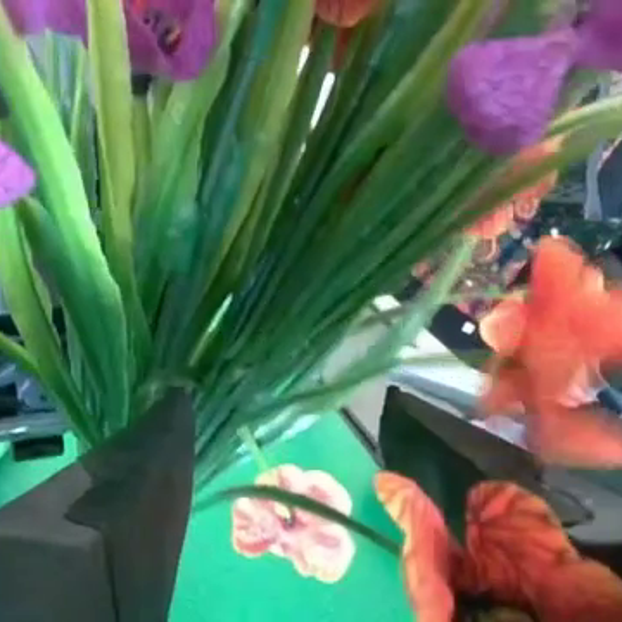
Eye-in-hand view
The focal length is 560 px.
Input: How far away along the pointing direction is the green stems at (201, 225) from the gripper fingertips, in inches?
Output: 0.2
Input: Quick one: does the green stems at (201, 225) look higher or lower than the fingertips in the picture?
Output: higher
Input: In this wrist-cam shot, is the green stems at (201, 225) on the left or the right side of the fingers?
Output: left
